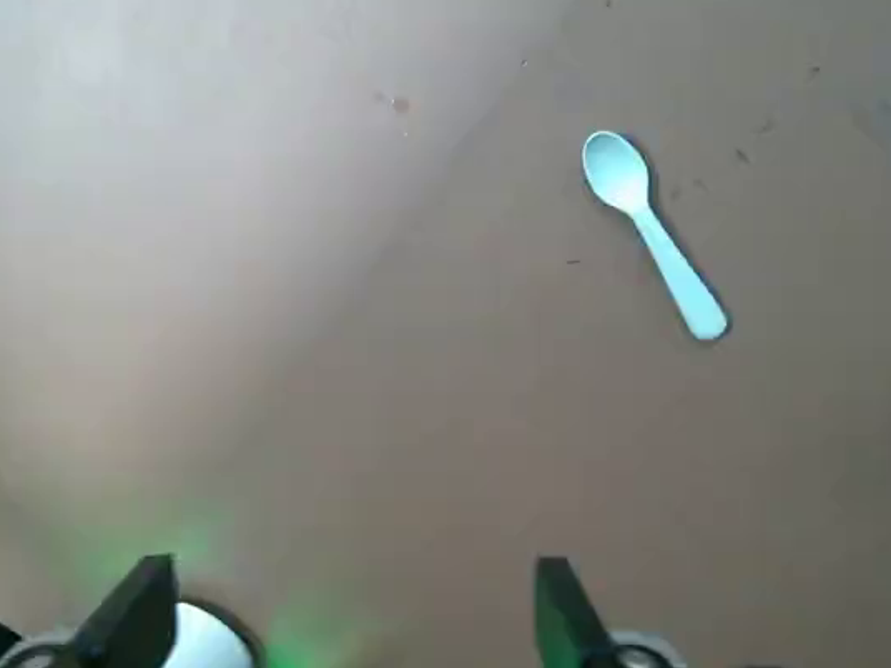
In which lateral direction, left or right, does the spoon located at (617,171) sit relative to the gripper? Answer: Going by the photo, right.
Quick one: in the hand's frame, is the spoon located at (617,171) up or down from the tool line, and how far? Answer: It's 13.3 cm up in the gripper's frame.
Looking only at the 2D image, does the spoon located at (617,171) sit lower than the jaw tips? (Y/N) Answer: N.
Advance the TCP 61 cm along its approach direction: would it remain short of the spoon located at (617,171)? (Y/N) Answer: N
